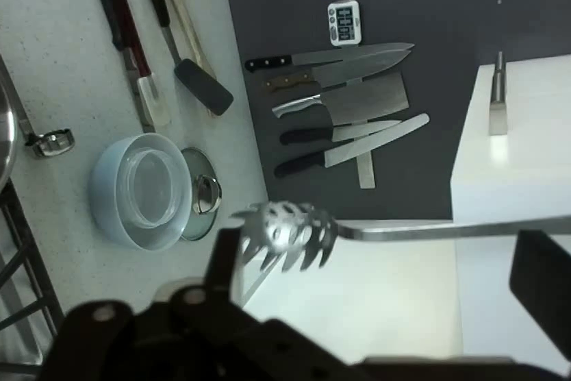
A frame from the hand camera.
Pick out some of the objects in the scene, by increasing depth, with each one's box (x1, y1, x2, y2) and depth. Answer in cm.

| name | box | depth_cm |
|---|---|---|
| clear plastic bowl | [117, 148, 188, 229] | 76.4 |
| kitchen knife | [244, 42, 414, 72] | 106.0 |
| kitchen knife | [272, 72, 409, 125] | 106.3 |
| kitchen knife | [265, 50, 410, 91] | 107.7 |
| kitchen knife | [279, 120, 400, 145] | 110.3 |
| kitchen knife | [274, 114, 430, 178] | 113.5 |

